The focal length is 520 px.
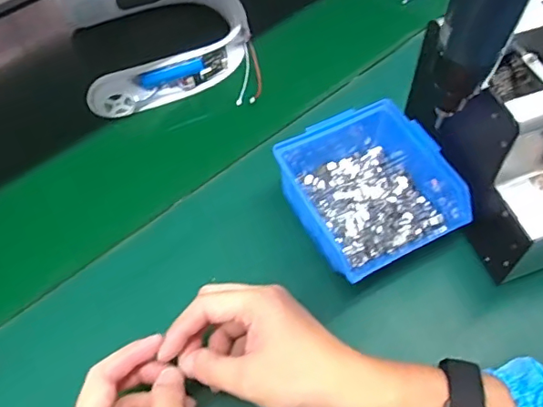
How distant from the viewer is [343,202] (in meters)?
0.465

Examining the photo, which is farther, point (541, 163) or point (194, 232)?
point (194, 232)

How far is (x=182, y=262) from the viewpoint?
506 millimetres

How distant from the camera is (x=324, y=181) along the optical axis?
47.8 cm

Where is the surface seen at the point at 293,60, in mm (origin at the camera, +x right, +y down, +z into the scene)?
(27, -162, 582)

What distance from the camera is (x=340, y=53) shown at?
0.569 m

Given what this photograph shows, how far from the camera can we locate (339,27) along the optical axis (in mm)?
564

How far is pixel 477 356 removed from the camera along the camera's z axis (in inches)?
16.59

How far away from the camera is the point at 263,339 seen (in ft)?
1.098

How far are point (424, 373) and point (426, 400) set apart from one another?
19 mm

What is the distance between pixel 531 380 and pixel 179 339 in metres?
0.229

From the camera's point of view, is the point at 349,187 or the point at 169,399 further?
the point at 349,187

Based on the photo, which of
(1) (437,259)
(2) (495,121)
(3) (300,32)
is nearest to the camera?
(2) (495,121)

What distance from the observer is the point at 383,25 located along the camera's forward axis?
0.545 m

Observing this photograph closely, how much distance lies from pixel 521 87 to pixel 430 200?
121 millimetres

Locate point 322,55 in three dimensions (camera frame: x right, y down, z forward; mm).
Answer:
(59, -166, 574)

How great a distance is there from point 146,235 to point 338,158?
0.644 ft

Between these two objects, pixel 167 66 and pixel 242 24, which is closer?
pixel 167 66

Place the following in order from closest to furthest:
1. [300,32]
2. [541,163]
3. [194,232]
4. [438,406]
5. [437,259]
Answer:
[438,406], [541,163], [437,259], [194,232], [300,32]

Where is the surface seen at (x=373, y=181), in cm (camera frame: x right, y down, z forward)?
(9.6, -2.1, 48.0)

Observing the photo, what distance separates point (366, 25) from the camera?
0.553 m

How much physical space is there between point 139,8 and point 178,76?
0.170m

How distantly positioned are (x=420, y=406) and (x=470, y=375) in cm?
4.4
